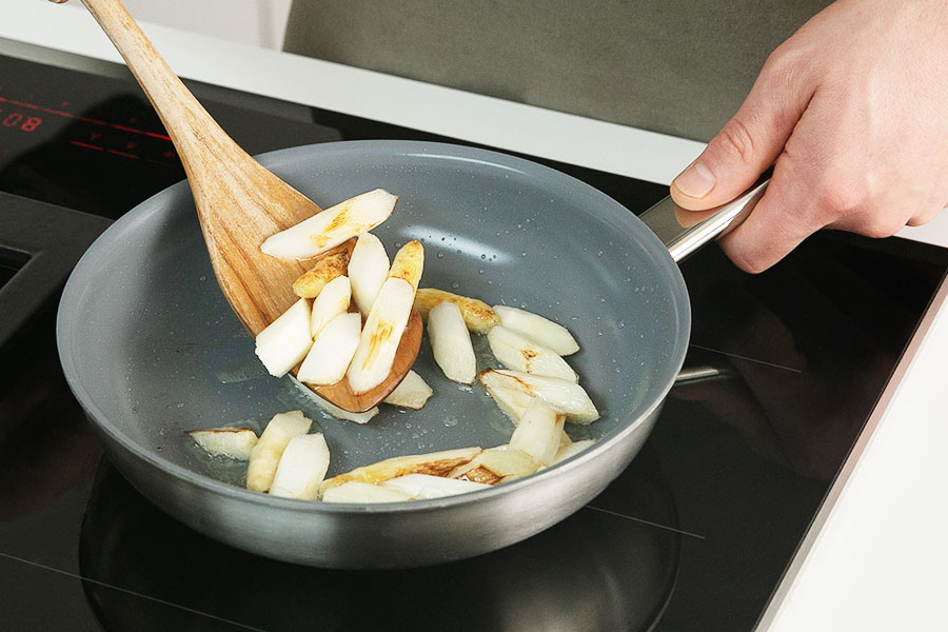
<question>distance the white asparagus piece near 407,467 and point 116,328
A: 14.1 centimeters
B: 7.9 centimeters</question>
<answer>A</answer>
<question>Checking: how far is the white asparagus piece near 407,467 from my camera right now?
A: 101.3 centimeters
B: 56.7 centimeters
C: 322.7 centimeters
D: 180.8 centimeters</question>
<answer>B</answer>
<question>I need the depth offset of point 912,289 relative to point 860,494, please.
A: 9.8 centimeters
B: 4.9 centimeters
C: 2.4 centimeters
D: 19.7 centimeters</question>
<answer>A</answer>
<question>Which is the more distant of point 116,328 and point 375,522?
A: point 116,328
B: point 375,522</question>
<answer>A</answer>
